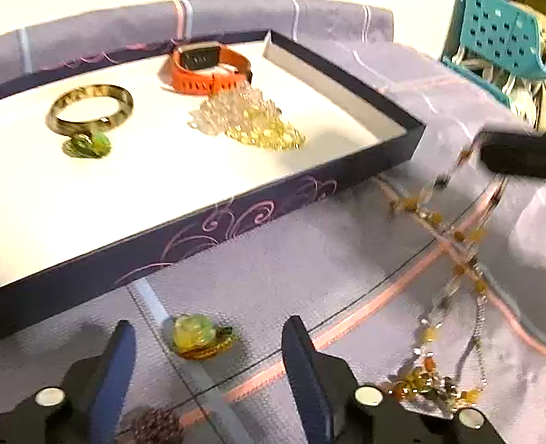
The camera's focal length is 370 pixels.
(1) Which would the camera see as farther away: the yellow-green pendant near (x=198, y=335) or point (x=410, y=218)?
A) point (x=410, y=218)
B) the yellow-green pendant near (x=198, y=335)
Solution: A
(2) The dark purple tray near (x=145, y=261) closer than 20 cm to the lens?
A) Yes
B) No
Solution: A
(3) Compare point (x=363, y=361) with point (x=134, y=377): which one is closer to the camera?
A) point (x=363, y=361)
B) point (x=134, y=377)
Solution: B
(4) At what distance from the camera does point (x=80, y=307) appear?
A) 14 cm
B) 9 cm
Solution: A
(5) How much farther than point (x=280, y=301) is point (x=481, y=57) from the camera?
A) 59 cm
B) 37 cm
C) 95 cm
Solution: A
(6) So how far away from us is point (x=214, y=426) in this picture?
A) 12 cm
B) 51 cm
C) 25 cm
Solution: A
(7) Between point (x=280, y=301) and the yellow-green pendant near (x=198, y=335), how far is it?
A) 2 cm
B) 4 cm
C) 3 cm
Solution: B
